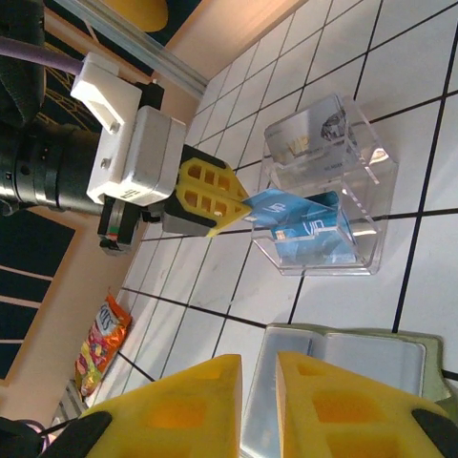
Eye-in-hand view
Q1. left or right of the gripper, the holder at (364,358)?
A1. right

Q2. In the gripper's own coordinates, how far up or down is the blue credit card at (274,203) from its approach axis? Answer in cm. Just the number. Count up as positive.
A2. -3.4

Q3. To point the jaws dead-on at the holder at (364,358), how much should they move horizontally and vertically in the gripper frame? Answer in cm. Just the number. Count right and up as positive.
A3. [6.9, -10.2]

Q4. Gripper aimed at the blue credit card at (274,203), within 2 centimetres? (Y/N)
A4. N.

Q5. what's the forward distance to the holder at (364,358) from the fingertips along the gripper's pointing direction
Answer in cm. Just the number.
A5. 10.7

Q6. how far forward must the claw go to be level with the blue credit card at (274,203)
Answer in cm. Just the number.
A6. 19.4

